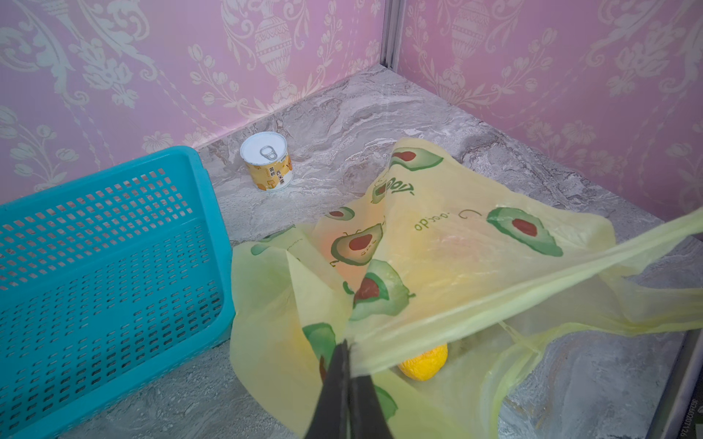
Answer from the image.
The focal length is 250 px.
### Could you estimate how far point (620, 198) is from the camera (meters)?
0.407

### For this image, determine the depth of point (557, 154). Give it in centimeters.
50.7

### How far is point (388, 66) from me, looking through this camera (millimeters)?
703

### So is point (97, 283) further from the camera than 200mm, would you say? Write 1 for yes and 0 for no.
1

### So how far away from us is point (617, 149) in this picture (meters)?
0.432

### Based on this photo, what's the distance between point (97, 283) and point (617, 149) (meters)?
0.846

